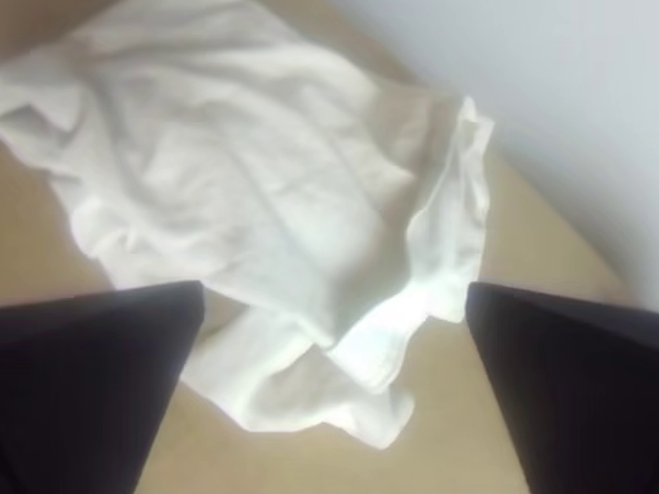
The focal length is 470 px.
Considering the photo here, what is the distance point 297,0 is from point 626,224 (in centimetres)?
46.0

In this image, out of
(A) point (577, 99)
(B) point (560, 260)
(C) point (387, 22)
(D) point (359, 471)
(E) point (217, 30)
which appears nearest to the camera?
(D) point (359, 471)

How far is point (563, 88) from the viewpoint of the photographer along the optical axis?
455 millimetres

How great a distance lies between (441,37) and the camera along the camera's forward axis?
51.1 centimetres

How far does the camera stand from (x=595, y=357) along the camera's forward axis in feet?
0.208

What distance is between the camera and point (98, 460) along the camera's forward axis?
0.069m

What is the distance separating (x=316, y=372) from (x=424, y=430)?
0.091 m

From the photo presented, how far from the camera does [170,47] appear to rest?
24.5 centimetres

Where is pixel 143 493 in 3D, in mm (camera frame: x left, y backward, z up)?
(81, -178, -112)

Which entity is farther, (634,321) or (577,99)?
(577,99)

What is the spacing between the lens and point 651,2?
34.2 centimetres

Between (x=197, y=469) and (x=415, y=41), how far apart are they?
51.9cm

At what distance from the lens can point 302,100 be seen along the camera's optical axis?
249 millimetres

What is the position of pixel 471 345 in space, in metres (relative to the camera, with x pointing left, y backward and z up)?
(-0.091, -0.295, -0.066)

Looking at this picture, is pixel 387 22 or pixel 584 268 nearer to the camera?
pixel 584 268

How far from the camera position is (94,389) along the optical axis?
0.069 metres

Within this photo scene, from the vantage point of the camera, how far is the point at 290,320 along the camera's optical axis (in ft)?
0.634

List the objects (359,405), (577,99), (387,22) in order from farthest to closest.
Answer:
(387,22), (577,99), (359,405)

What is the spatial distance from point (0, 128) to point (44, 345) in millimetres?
219

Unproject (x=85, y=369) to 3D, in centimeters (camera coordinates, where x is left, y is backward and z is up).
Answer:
(3.9, -6.7, -2.1)

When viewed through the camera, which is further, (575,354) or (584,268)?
(584,268)

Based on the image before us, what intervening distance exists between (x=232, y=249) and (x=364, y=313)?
0.060 metres

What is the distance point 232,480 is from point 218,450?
0.016 metres
